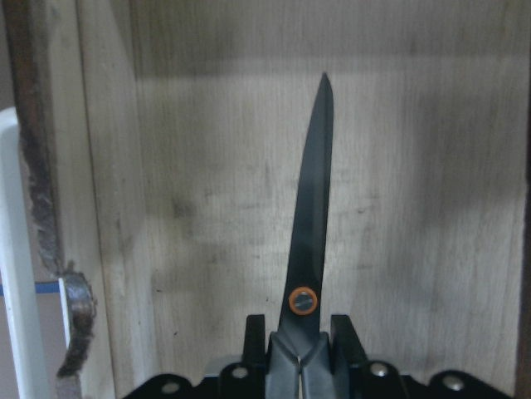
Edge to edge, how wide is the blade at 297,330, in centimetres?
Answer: approximately 1.2 centimetres
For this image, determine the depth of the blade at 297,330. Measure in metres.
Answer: approximately 0.140 metres
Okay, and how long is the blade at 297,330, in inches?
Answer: approximately 4.0 inches
